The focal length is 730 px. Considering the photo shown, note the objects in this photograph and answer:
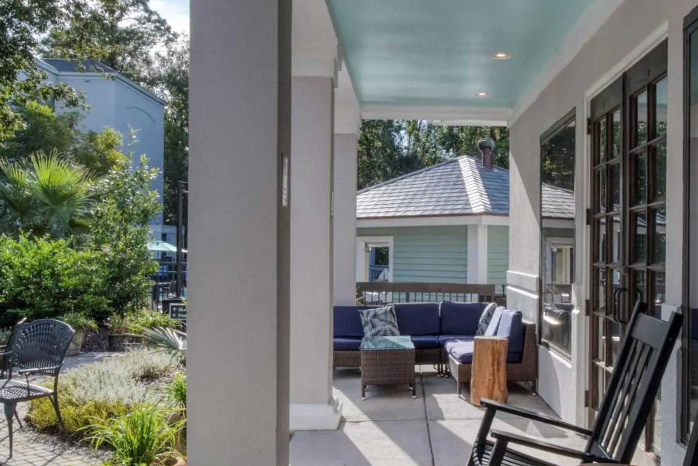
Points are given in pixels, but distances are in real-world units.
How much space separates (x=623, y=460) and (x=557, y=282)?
3.61m

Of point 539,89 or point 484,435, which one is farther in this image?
point 539,89

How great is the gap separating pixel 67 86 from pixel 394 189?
22.4 feet

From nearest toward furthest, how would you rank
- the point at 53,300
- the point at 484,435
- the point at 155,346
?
the point at 484,435 < the point at 155,346 < the point at 53,300

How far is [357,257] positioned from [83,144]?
42.2 feet

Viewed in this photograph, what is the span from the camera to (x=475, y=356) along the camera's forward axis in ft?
20.7

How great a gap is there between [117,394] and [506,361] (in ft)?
10.7

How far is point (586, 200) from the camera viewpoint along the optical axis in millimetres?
5092

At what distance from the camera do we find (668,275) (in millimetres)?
3343

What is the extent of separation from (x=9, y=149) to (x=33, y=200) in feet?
28.8

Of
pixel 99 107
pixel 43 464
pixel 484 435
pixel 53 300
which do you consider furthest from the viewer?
pixel 99 107

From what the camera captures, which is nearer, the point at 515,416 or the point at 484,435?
the point at 484,435

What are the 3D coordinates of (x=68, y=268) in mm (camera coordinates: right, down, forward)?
(-3898, 500, 10886)

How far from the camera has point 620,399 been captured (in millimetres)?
2898

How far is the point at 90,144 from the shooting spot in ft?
74.7

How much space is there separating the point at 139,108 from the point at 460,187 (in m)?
16.3

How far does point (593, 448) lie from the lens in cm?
291

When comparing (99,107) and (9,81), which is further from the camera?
(99,107)

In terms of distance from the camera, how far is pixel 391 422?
572cm

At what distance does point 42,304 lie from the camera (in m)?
10.5

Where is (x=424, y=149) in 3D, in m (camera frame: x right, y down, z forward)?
(2.56, -2.81, 24.60)

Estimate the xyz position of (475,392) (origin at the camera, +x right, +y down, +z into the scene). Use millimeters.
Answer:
(1108, 1383, 6288)

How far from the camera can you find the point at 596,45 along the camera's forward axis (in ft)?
15.5
